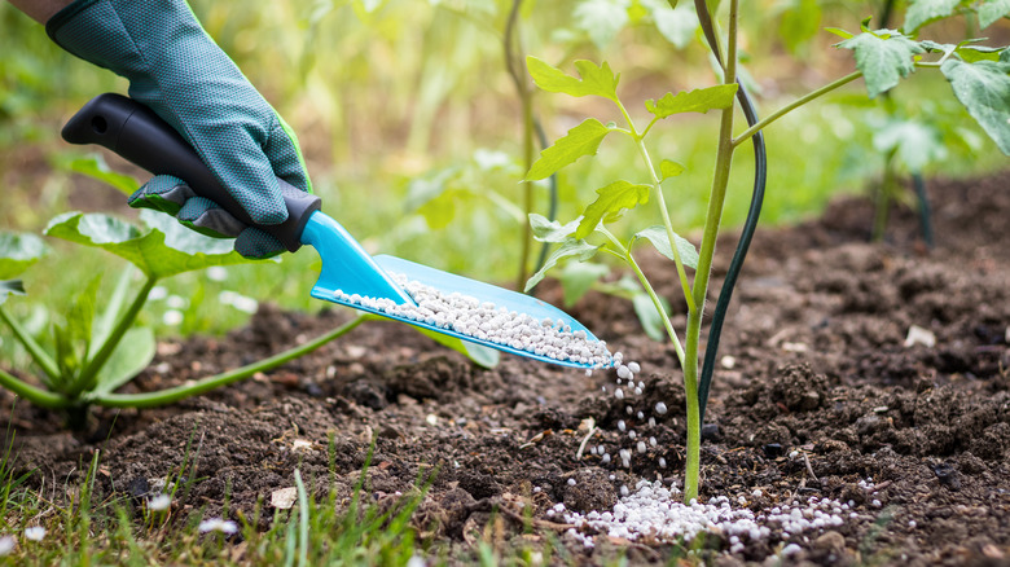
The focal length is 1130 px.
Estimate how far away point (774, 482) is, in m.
0.580
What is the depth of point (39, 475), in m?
0.627
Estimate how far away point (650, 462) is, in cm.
60.7
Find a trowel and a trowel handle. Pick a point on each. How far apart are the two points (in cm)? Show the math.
Trowel: at (299, 225), depth ≈ 61.0 cm
Trowel handle: at (176, 158), depth ≈ 60.0 cm
Gap across the image ≈ 7.3 cm
Depth gap = 61.0 - 60.0 = 1.0 cm
Distance = sqrt(gap across the image^2 + depth gap^2) = sqrt(7.3^2 + 1.0^2) = 7.4 cm
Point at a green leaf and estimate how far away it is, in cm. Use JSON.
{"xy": [146, 246], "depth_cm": 65.2}
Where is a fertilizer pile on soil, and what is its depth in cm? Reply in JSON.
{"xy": [706, 517], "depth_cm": 53.7}
